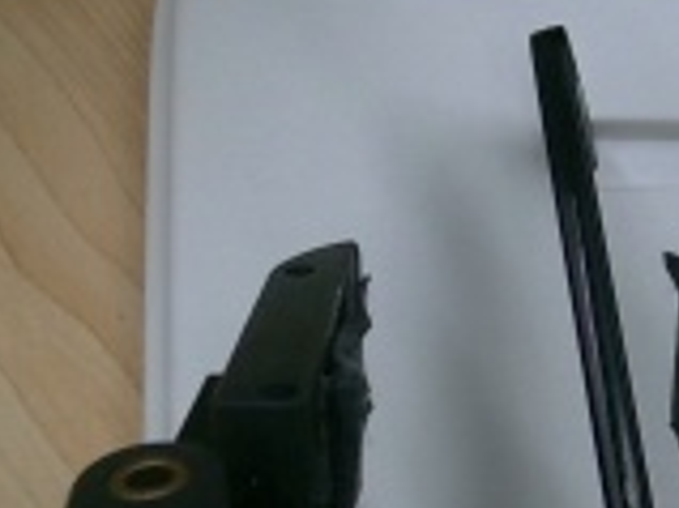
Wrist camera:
### Which one is more in the foreground, point [424, 377] or point [44, 271]?
Point [424, 377].

### how far away is point [424, 352] from the camera in this shot
A rough figure will do. Spell it out.
Seven inches.

### Compute the depth of point [194, 266] in camera coordinates. A rough figure will do. Spell it out.
Seven inches.

